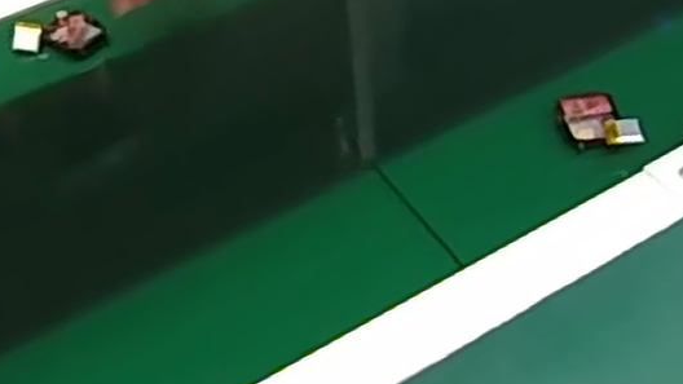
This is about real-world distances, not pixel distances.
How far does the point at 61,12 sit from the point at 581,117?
0.388m

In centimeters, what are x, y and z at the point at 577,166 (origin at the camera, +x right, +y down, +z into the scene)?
(15.0, -1.6, 59.2)

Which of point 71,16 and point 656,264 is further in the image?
point 71,16

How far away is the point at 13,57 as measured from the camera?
27.17 inches

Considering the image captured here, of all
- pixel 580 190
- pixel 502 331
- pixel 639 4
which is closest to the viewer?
pixel 502 331

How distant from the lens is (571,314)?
0.506 metres

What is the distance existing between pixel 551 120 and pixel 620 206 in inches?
2.89

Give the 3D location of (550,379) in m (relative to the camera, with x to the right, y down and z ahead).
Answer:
(0.108, 0.097, 0.484)

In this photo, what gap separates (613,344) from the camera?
0.495m

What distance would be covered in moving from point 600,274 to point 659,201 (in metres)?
0.071

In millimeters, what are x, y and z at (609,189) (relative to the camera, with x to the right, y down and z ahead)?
(167, -2, 583)

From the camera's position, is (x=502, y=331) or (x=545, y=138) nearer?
(x=502, y=331)

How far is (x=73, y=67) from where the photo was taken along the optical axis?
69.6 centimetres

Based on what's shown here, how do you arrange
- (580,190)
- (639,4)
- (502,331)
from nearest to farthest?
(502,331)
(580,190)
(639,4)

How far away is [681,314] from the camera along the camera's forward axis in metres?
0.503

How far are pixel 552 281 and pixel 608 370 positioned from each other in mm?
69

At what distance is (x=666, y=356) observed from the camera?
48.9 cm

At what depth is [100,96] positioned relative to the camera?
1.202 metres

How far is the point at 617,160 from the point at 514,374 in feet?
0.576

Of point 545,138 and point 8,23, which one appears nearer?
point 545,138

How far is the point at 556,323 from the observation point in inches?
19.80

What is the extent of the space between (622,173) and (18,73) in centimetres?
43.5

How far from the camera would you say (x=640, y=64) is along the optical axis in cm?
65.3
